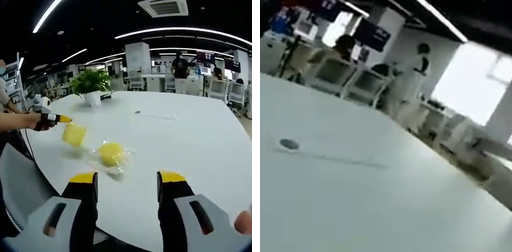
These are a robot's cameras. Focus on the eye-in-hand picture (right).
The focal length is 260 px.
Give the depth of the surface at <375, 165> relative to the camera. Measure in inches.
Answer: 23.2 in.
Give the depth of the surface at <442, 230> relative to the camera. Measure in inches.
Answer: 17.0 in.
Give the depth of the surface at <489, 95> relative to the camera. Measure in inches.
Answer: 203.2 in.
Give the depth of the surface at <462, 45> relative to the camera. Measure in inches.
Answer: 230.7 in.
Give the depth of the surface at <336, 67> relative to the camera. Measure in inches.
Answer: 97.9 in.
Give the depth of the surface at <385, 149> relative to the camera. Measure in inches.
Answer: 29.1 in.
